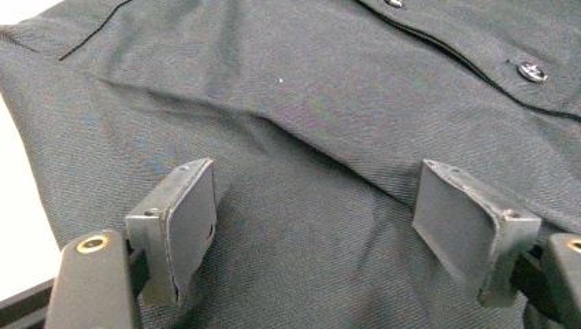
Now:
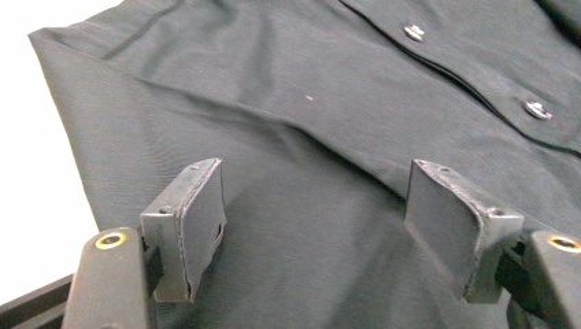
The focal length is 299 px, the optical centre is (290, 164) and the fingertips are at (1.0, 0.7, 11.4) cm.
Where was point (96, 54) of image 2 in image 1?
[54, 53]
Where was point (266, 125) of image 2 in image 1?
[234, 117]
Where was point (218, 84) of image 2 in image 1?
[184, 75]
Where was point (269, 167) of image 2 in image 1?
[243, 162]
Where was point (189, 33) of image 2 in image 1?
[152, 22]
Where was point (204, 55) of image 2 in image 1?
[169, 44]
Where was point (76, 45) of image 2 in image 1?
[30, 45]
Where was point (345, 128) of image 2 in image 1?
[320, 111]
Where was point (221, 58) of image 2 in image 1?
[186, 46]
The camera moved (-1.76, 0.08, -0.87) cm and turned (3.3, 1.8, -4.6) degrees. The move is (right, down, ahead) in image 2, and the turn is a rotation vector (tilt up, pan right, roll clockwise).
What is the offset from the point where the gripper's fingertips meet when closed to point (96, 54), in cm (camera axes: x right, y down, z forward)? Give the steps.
Match in image 1: (54, 53)
Lens distortion: small
Without the rotation = (54, 53) rotated by (-3.3, -1.8, 4.6) degrees = (53, 51)
Parallax in x = 53 - 96 = -43 px
Pixels from centre = 53 - 290 = -237 px
Depth = (focal length * move right - pixels from centre * move ahead) / parallax = (299 * (-1.76) - (-237) * (-0.87)) / (-43) = (-526.24 - 206.19) / (-43) = -732.43 / (-43) = 17.0 cm
Right of the camera: about -11.2 cm
Down from the camera: about -6.4 cm
Offset = (right, down, depth) - fingertips = (-11.2, -6.4, 17.0) - (1.0, 0.7, 11.4) = (-12.2, -7.1, 5.6) cm
Would closing now pinch that exact spot? no
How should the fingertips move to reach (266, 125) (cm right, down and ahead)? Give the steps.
Match in image 1: (234, 117)
Lens distortion: small
Without the rotation = (234, 117) rotated by (-3.3, -1.8, 4.6) degrees = (228, 130)
Parallax in x = 228 - 266 = -38 px
Pixels from centre = 228 - 290 = -62 px
Depth = (focal length * move right - pixels from centre * move ahead) / parallax = (299 * (-1.76) - (-62) * (-0.87)) / (-38) = (-526.24 - 53.94) / (-38) = -580.18 / (-38) = 15.3 cm
Right of the camera = (x - centre x) * depth / focal length = (266 - 290) * 15.3 / 299 = -1.2 cm
Down from the camera = (y - centre y) * depth / focal length = (125 - 164) * 15.3 / 299 = -2.0 cm
Offset = (right, down, depth) - fingertips = (-1.2, -2.0, 15.3) - (1.0, 0.7, 11.4) = (-2.2, -2.7, 3.9) cm
Would closing now pinch that exact spot? no
